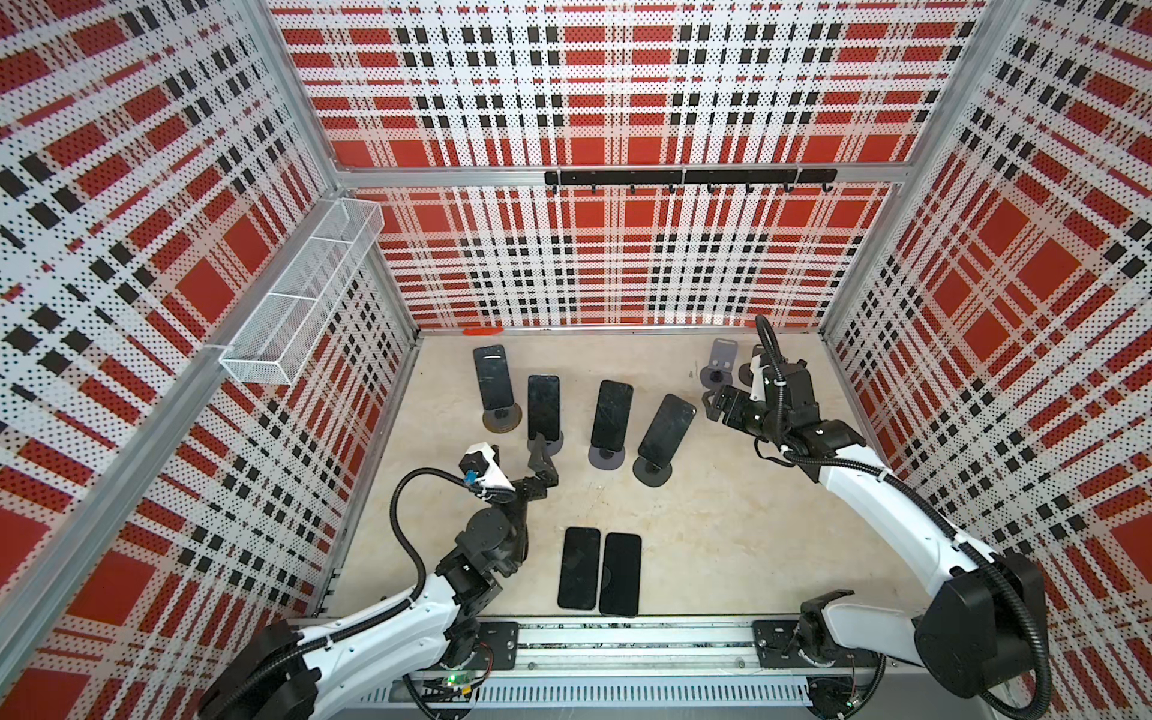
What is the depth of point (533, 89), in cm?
80.2
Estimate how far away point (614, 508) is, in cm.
91.3
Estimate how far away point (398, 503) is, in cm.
67.0
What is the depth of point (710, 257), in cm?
111.2
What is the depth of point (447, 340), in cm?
123.1
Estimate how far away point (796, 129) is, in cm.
86.1
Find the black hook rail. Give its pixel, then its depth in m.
(592, 178), 0.896 m
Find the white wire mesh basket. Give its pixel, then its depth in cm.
(268, 342), 69.5 cm
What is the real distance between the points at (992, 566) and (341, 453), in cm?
107.6
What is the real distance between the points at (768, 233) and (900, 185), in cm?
26.8
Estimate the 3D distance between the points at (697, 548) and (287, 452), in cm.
78.2
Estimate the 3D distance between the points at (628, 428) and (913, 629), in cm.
54.9
